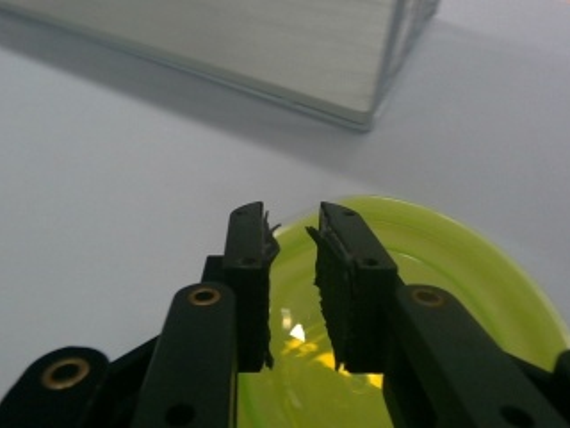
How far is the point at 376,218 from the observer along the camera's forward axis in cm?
21.3

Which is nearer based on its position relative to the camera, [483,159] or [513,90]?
[483,159]

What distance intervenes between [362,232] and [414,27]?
25.3cm

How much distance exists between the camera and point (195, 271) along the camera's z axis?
19.9cm

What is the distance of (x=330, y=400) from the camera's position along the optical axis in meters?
0.159

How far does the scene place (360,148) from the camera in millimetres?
247

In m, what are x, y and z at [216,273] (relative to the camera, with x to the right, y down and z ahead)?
(-0.015, 0.013, 0.084)

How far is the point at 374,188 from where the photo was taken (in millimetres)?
229

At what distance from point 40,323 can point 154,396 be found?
0.573ft

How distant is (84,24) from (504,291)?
13.83 inches

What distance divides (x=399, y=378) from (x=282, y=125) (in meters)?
0.208

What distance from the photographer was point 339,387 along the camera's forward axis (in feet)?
0.537

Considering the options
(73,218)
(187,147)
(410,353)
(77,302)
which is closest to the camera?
(410,353)

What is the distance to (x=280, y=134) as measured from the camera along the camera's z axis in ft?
0.834

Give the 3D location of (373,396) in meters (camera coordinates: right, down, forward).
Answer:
(0.036, 0.076, 0.162)

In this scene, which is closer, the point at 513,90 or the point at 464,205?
the point at 464,205

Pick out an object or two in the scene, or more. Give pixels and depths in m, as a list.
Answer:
- bowl (460,268): 0.201 m

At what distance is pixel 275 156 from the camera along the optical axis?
244 mm
